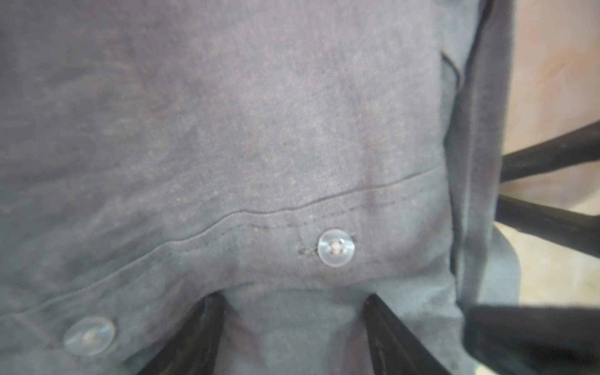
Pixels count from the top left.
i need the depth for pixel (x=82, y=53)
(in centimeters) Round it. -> 6 cm from the camera.
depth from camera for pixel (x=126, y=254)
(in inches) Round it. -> Roughly 3 in from the viewpoint.
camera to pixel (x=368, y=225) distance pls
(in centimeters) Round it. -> The depth is 8 cm.
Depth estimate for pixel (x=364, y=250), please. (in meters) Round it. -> Its depth is about 0.08 m.
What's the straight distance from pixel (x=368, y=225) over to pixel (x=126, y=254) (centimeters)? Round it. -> About 9 cm apart.
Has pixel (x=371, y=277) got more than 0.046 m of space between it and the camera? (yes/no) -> yes
